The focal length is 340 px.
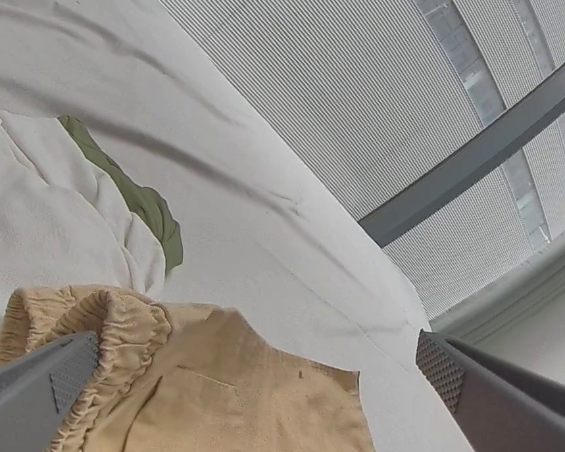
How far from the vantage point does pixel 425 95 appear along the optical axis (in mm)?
1217

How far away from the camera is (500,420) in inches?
2.37

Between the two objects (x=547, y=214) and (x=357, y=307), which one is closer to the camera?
(x=357, y=307)

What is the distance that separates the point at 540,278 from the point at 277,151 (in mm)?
1635

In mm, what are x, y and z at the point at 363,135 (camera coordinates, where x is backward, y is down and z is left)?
(-1294, -351, -323)

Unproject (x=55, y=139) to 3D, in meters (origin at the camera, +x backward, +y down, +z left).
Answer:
(-0.239, -0.068, 0.189)

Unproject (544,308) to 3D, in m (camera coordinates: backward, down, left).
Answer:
(-1.717, 0.524, -1.512)

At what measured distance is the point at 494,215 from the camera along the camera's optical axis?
145.9cm

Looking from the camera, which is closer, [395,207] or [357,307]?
[357,307]

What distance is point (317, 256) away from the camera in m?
0.69

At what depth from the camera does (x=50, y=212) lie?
0.585 feet

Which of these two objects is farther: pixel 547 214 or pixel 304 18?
pixel 547 214

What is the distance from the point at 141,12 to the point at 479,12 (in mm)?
1198

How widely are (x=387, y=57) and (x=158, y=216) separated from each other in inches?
44.57

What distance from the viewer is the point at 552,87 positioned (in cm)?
118.6

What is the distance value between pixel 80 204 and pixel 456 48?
1.38 meters

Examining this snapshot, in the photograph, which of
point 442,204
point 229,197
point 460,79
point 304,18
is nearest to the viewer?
point 229,197

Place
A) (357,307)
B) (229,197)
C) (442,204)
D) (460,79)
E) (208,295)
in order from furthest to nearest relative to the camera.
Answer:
(442,204) → (460,79) → (357,307) → (229,197) → (208,295)

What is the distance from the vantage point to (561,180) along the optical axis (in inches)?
54.45

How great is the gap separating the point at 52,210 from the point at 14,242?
0.112 ft

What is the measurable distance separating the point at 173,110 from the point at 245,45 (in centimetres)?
69.1

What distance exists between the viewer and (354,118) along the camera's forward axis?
124.7cm

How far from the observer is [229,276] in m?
0.40
